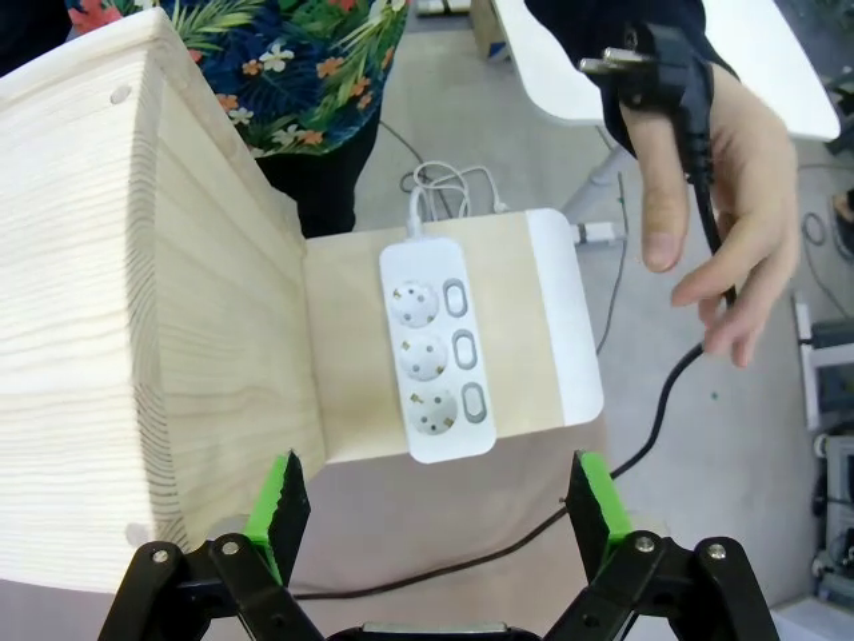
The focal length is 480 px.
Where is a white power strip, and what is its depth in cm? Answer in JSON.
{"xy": [446, 407], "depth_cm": 36.9}
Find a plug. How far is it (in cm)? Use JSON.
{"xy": [677, 76], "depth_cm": 16.2}
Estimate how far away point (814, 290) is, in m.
1.46
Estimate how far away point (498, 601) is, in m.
0.44
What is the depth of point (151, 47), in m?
0.13
